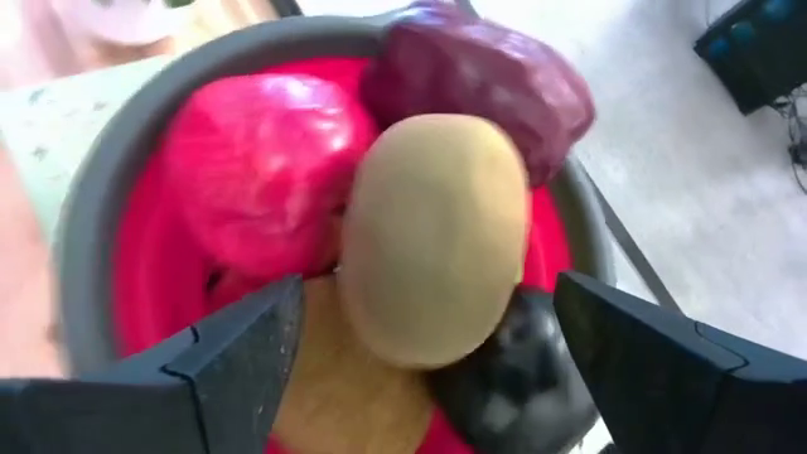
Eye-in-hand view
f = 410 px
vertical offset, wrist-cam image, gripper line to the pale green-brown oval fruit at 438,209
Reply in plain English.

Jog 2.4 centimeters up.

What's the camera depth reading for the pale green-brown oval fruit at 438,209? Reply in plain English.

10.0 centimeters, roughly.

